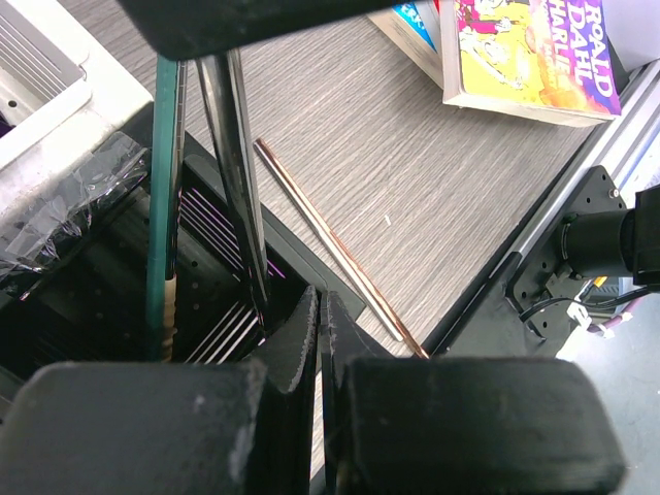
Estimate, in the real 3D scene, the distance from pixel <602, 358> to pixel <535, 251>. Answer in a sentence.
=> A straight line from pixel <602, 358> to pixel <535, 251> would be 0.157 m long.
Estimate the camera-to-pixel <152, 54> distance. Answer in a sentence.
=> The estimated depth of pixel <152, 54> from the camera is 0.250 m.
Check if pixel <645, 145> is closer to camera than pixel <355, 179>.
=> Nope.
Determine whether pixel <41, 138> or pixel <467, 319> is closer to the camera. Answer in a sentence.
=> Out of pixel <41, 138> and pixel <467, 319>, closest to the camera is pixel <41, 138>.
